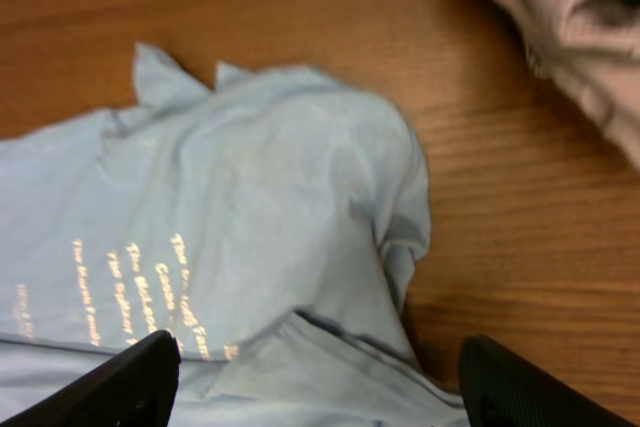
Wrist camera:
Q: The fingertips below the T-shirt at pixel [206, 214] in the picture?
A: Yes
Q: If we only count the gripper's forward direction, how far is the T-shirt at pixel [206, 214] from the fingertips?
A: About 184 millimeters
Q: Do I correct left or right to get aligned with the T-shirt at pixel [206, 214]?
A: Left
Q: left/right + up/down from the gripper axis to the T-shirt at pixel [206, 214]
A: Left 83 millimeters, down 48 millimeters
